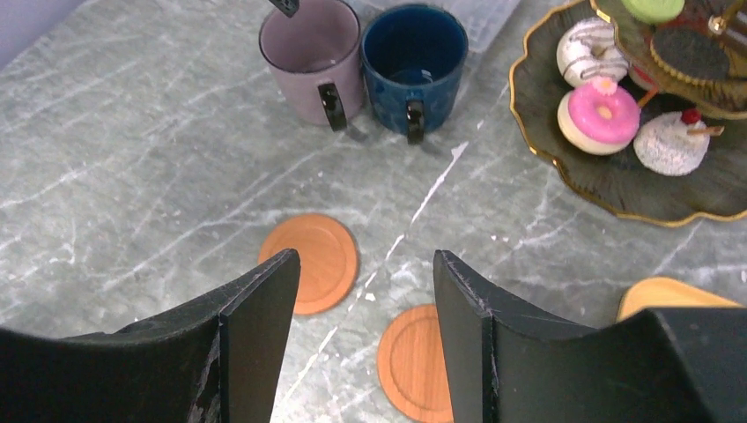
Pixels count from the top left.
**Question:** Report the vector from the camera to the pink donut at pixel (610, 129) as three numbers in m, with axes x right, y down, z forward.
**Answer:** (0.201, -0.069, 0.330)

